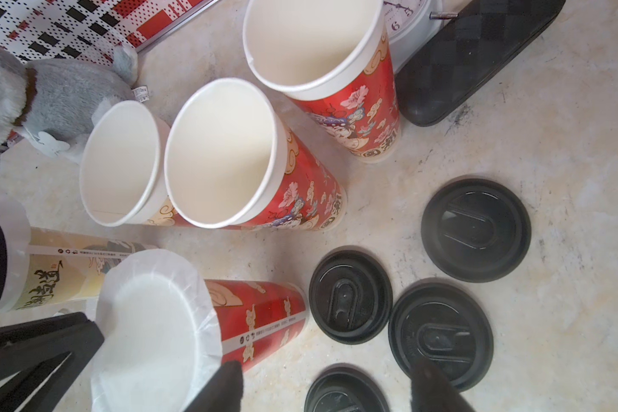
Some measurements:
In the horizontal range covered by the red milk tea cup @ [261, 319] and the black lids @ [475, 231], is the black lids @ [475, 231] at the right or left end?

right

If this photo were mirrored by mistake, on which side of the black lids @ [475, 231] would the red milk tea cup @ [261, 319] appear, right or left?

right

